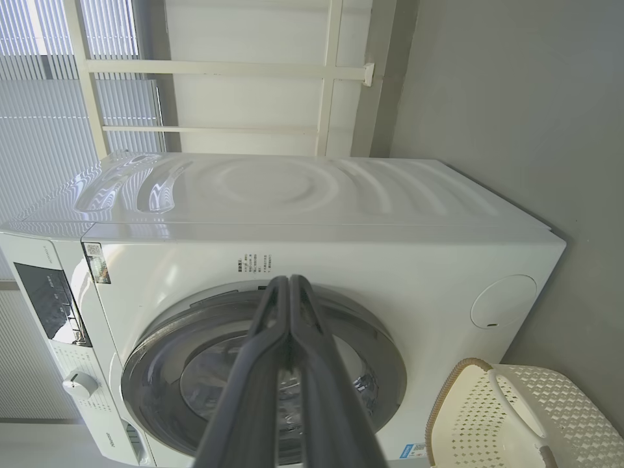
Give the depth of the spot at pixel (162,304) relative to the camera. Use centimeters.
39.5
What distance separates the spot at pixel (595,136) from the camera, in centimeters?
45.1
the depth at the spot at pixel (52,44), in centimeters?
92.0
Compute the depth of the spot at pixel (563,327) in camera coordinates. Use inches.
19.7
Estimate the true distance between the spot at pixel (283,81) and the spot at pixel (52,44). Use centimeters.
76.1
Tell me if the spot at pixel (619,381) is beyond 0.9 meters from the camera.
no
